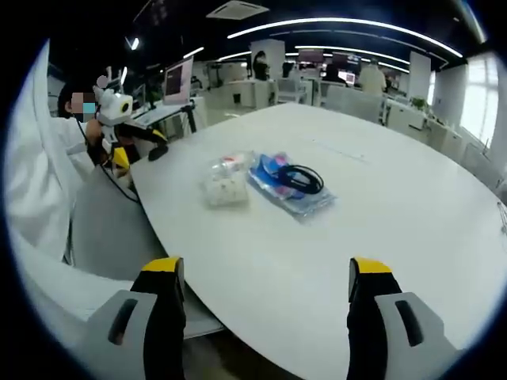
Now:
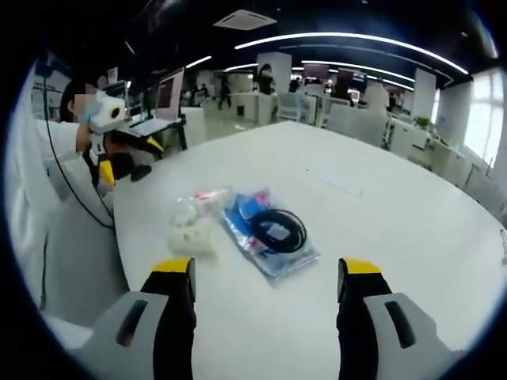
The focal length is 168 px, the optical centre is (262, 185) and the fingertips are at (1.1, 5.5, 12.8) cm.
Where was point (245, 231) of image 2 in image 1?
[271, 183]
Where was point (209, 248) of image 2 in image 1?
[243, 196]
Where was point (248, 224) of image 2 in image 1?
[274, 177]
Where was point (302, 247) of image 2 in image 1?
[321, 192]
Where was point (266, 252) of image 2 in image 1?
[291, 198]
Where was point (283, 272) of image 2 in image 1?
[309, 210]
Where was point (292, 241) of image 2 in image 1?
[313, 186]
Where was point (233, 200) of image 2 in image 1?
[257, 161]
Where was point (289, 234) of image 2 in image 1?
[310, 181]
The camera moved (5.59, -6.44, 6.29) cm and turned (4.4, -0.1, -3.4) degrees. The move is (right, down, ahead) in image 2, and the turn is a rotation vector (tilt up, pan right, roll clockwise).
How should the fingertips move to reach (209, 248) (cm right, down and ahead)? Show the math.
Match in image 1: (243, 196)
Lens distortion: too large to triangulate
Depth by eye: about 27.0 cm
Right of the camera: about -9.2 cm
Down from the camera: about 11.0 cm
Offset = (right, down, depth) - fingertips = (-9.2, 11.0, 27.0) - (1.1, 5.5, 12.8) = (-10.3, 5.5, 14.2) cm
Is that point where the fingertips would close? no
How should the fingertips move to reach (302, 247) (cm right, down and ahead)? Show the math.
Match in image 1: (321, 192)
Lens distortion: too large to triangulate
Depth by eye: about 29.7 cm
Right of the camera: about 7.7 cm
Down from the camera: about 11.8 cm
Offset = (right, down, depth) - fingertips = (7.7, 11.8, 29.7) - (1.1, 5.5, 12.8) = (6.6, 6.3, 16.9) cm
Is that point where the fingertips would close? no
